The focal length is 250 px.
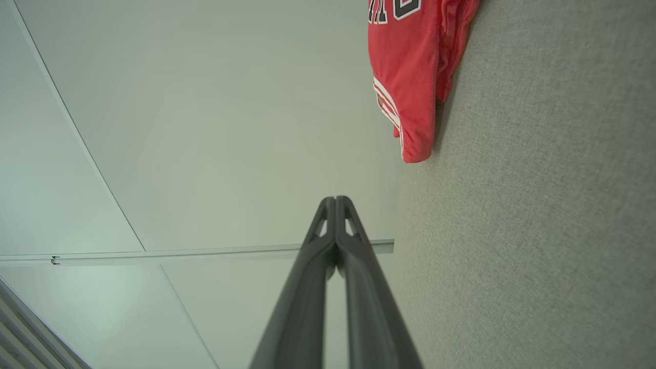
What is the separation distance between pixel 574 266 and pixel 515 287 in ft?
0.141

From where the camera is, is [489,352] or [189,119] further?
[189,119]

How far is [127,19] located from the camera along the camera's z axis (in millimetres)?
527

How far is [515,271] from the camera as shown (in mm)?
150

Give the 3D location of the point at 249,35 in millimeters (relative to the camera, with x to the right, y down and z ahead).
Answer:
(-180, -331, 568)

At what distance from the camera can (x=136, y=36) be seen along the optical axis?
544mm

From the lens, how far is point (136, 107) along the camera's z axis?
61.1 cm

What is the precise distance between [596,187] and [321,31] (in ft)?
1.957

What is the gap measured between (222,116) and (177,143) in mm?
148

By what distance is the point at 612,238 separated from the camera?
0.098 meters

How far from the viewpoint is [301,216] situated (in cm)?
81.6

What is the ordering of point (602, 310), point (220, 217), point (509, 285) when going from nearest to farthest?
point (602, 310) → point (509, 285) → point (220, 217)

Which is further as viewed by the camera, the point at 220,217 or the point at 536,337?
the point at 220,217

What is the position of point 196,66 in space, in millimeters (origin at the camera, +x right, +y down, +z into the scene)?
(-313, -270, 587)

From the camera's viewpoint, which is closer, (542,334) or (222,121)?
(542,334)

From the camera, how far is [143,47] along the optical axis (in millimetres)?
556

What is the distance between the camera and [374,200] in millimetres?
802

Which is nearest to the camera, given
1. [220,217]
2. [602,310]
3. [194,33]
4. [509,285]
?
[602,310]

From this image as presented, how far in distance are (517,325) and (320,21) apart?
24.50 inches

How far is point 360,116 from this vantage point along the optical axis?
2.203 feet

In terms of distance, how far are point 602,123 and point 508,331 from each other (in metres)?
0.138

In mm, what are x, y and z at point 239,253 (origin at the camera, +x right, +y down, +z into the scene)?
(-299, 239, 838)

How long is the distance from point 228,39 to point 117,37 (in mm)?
244
